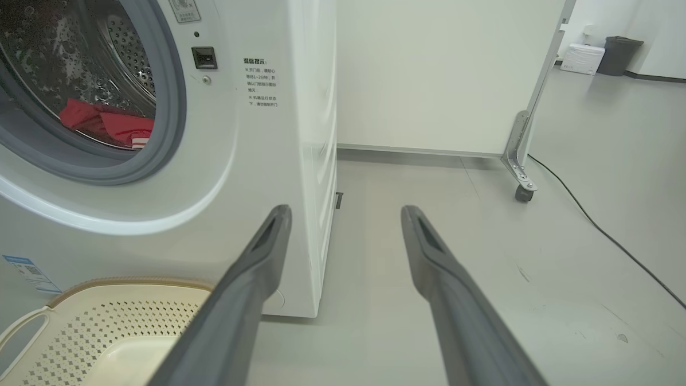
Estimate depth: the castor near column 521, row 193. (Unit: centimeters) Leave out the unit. 83.9
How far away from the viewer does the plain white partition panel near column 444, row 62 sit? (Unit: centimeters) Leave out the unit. 81.4
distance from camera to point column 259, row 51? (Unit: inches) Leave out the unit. 10.3
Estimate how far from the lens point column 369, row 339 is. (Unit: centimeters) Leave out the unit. 48.7
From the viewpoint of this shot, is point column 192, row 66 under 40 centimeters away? yes
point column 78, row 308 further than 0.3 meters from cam yes
